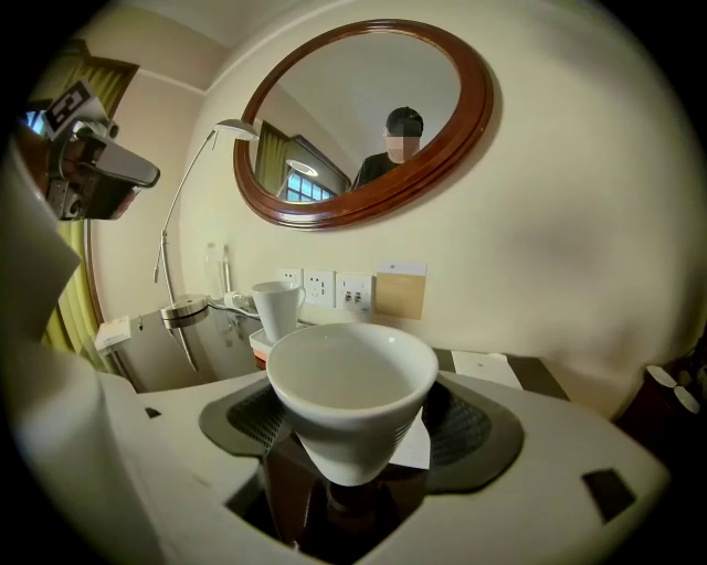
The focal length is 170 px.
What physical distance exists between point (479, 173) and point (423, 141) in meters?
0.12

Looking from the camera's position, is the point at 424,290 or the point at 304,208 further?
the point at 304,208

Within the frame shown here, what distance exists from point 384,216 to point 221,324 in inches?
19.63

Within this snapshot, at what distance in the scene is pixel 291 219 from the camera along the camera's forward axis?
0.38 metres

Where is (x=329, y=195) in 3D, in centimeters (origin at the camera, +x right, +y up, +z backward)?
(-5.8, 19.9, -33.7)

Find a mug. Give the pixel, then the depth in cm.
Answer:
(275, 308), 24.5 cm

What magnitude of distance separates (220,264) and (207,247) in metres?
0.08

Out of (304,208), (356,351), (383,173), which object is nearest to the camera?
(356,351)

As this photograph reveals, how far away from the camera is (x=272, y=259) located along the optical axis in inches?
17.95

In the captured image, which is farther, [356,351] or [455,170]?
[455,170]

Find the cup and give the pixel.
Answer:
[350,386]

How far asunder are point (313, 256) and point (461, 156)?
0.38 metres

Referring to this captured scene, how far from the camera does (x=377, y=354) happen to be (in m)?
0.10

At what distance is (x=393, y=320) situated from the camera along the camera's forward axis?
35.3 centimetres

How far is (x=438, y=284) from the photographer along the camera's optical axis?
0.31 m

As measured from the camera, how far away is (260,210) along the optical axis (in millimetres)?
408

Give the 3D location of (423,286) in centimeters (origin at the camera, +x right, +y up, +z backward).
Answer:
(13.4, -0.1, -31.8)

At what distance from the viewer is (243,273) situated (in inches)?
20.63

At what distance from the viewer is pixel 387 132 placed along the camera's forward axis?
274 millimetres
